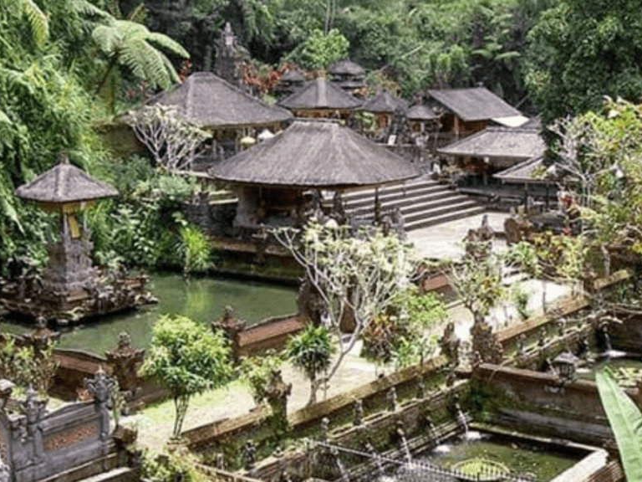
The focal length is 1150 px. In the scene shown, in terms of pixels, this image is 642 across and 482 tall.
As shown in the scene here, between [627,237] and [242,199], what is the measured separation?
1294cm

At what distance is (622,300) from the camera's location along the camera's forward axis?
75.6 feet

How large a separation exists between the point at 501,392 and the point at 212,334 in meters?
4.68

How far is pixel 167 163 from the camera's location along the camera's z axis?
31.4m

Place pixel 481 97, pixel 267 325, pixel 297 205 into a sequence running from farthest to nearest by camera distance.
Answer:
pixel 481 97
pixel 297 205
pixel 267 325

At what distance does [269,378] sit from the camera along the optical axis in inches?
561

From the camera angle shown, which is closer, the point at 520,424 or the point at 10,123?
the point at 520,424

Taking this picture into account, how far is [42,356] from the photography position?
16.4 meters

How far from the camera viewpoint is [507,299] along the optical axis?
19.6 meters

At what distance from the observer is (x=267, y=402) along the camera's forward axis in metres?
14.3

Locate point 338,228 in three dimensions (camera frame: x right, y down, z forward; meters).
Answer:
(0.28, -0.20, 17.61)

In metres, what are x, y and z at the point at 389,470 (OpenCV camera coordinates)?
(0.89, 3.00, 15.02)

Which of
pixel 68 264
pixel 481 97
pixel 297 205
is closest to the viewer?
pixel 68 264

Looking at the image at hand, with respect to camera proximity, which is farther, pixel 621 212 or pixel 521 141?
pixel 521 141

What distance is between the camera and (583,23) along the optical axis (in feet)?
99.0

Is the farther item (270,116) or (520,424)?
(270,116)

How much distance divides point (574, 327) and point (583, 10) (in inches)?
495

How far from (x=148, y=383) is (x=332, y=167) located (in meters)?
11.0

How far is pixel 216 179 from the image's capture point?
27.3 meters

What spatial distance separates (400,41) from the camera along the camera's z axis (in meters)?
55.5

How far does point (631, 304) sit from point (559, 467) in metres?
7.85

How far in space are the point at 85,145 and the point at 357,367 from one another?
10.0 m

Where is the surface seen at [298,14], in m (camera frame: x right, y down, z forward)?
(-1.09, -10.74, 54.57)
